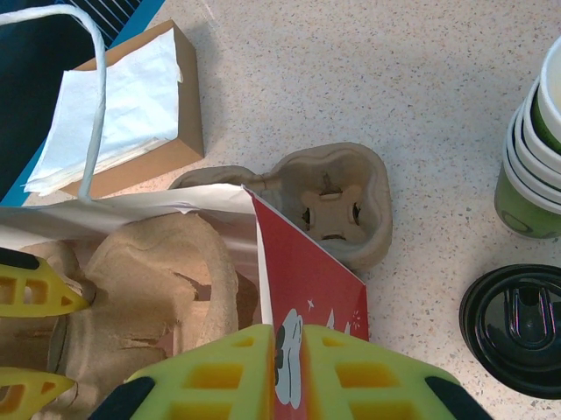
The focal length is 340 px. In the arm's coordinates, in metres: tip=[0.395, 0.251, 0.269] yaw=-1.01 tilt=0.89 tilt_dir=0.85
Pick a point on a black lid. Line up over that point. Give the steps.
Black lid: pixel (511, 306)
Where the gripper would land: (377, 345)
Error right in the picture ≈ 0.105 m
Error up in the picture ≈ 0.026 m
Picture right, in the arm's axes = (cos(yaw), sin(yaw)) = (cos(-1.01), sin(-1.01)) = (0.532, -0.847)
Picture up, in the arm's axes = (-sin(yaw), cos(yaw)) = (0.847, 0.532)
Move = error right · picture right + error up · picture up = 0.105 · (0.532, -0.847) + 0.026 · (0.847, 0.532) = (0.078, -0.075) m
New position = tip + move = (0.395, 0.251) + (0.078, -0.075) = (0.473, 0.176) m
Distance to move = √(0.078² + (-0.075)²) = 0.108 m
Lined up before moving (within 0.02 m)? 0.108 ≥ 0.02, so no
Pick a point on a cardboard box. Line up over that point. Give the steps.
Cardboard box: pixel (184, 150)
Where the gripper would land: (377, 345)
Error right in the picture ≈ -0.212 m
Error up in the picture ≈ 0.235 m
Picture right, in the arm's axes = (cos(yaw), sin(yaw)) = (cos(-1.01), sin(-1.01)) = (0.532, -0.847)
Picture up, in the arm's axes = (-sin(yaw), cos(yaw)) = (0.847, 0.532)
Move = error right · picture right + error up · picture up = -0.212 · (0.532, -0.847) + 0.235 · (0.847, 0.532) = (0.086, 0.305) m
New position = tip + move = (0.395, 0.251) + (0.086, 0.305) = (0.481, 0.556) m
Distance to move = √(0.086² + 0.305²) = 0.317 m
Lined up before moving (within 0.02 m)? 0.317 ≥ 0.02, so no
